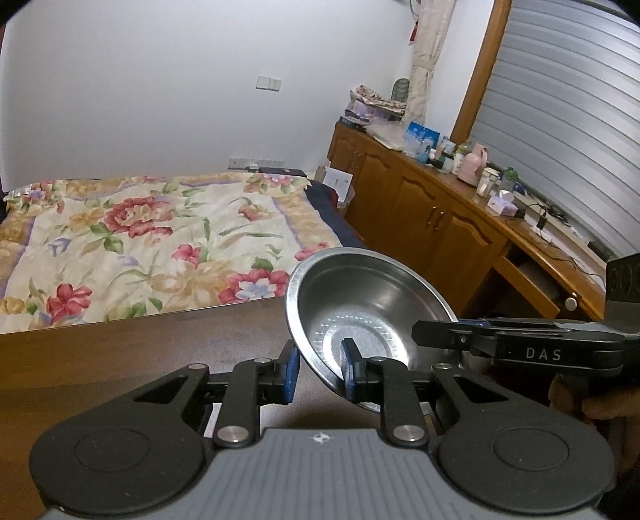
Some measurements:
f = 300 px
What's the range from the camera to the spot at pixel (531, 69)?
A: 1052 millimeters
B: 503 millimeters
Answer:
A
Can you tell how far the spot at pixel (247, 424) is from the camera?
A: 65 millimeters
B: 30 millimeters
Answer:
A
The flowered cover at (152, 240) — depth?
A: 777 millimeters
B: 3656 millimeters
C: 7930 millimeters
D: 1686 millimeters
Answer:
A
how far away is the dark wooden table at (140, 344) from the camera in this shot
A: 256 millimeters
B: 471 millimeters
C: 1596 millimeters
D: 867 millimeters
Answer:
A
Is the long wooden cabinet at (432, 216) nearer to the camera than the spot at pixel (240, 105), or the other way round?
A: the spot at pixel (240, 105)
B: the long wooden cabinet at (432, 216)
Answer:
B
